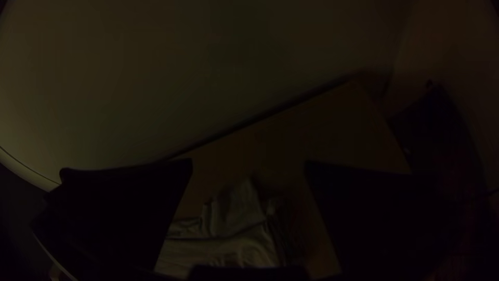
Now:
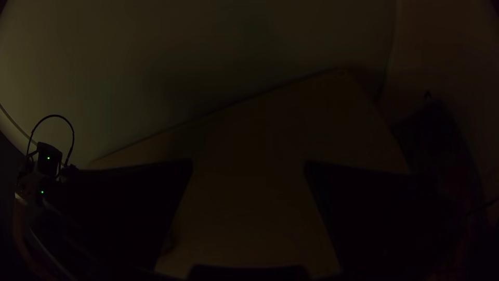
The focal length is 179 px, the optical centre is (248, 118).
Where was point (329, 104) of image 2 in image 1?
[342, 123]
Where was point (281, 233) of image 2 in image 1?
[303, 253]
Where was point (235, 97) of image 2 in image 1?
[243, 117]
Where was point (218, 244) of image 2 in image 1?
[247, 266]
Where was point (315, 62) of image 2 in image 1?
[324, 74]
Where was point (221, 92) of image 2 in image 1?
[228, 115]
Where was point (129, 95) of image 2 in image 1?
[131, 129]
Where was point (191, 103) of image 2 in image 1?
[198, 128]
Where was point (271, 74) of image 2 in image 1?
[280, 92]
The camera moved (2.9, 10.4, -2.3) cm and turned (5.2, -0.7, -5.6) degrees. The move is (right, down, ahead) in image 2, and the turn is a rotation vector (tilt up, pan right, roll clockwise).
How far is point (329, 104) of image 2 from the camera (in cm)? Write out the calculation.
Match in image 1: (342, 123)
Lens distortion: too large to triangulate
Depth ≈ 40.6 cm
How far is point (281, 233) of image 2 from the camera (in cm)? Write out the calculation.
Match in image 1: (303, 253)
Lens distortion: too large to triangulate
Depth ≈ 27.8 cm
